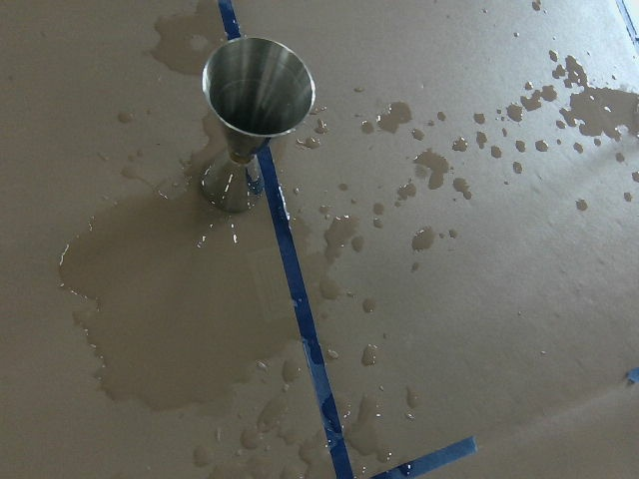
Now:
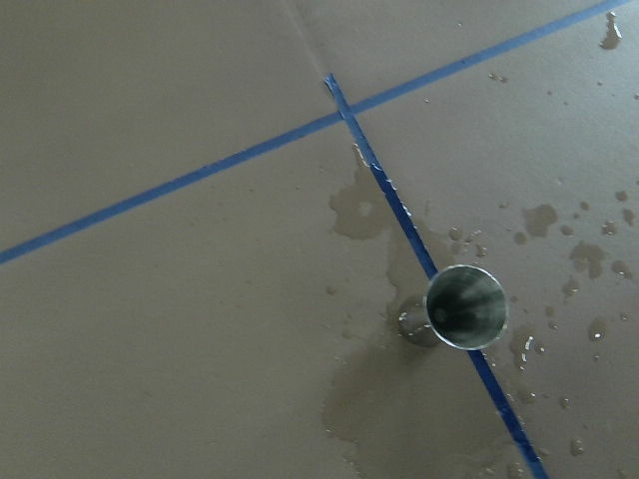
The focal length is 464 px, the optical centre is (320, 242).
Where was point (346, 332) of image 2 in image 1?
[130, 170]
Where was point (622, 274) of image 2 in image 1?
[461, 193]
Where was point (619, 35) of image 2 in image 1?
out of view
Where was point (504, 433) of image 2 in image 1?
[292, 327]
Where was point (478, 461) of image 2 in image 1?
[253, 353]
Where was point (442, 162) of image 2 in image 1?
[303, 25]
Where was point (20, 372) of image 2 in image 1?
out of view
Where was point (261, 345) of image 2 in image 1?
[7, 155]
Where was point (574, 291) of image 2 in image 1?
[409, 196]
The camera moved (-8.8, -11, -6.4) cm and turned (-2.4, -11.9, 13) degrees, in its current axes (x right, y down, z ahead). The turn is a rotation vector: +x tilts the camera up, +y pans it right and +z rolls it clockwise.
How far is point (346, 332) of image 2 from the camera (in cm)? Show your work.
Match in image 1: (130, 170)
Lens distortion: small
Without the rotation = (130, 170) rotated by (2.4, 11.9, -13) degrees = (221, 187)
Parallax in y = 187 - 332 = -145 px
Pixels from centre = 187 - 242 = -55 px
Depth = (focal length * move down - pixels from centre * move ahead) / parallax = (464 * (-11) - (-55) * (-6.4)) / (-145) = (-5104 - 352) / (-145) = -5456 / (-145) = 37.6 cm
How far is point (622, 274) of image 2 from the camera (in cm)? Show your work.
Match in image 1: (461, 193)
Lens distortion: small
Without the rotation = (461, 193) rotated by (2.4, 11.9, -13) degrees = (557, 123)
Parallax in y = 123 - 274 = -151 px
Pixels from centre = 123 - 242 = -119 px
Depth = (focal length * move down - pixels from centre * move ahead) / parallax = (464 * (-11) - (-119) * (-6.4)) / (-151) = (-5104 - 761.6) / (-151) = -5865.6 / (-151) = 38.8 cm
